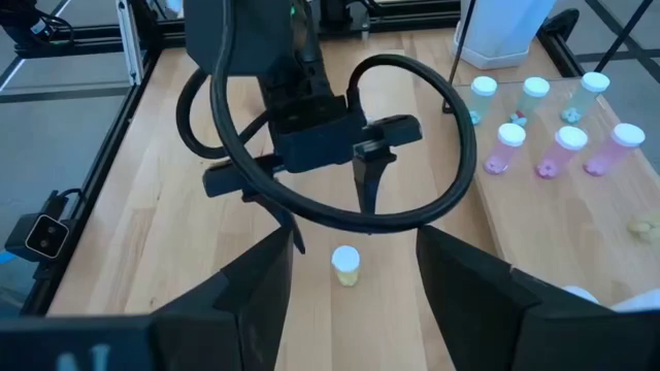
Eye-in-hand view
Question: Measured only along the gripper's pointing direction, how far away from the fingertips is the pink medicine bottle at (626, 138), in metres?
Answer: 0.228

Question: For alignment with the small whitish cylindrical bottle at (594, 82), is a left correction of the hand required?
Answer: No.

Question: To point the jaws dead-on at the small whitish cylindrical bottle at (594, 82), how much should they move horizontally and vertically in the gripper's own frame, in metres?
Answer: 0.293 to the right, then 0.027 up

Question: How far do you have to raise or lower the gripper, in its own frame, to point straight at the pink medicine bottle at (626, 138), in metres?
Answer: 0.021 down

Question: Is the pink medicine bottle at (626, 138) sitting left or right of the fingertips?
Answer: right

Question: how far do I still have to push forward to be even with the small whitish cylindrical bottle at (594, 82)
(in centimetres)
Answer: 29.7

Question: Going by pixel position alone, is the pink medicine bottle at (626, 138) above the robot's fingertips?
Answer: Yes.

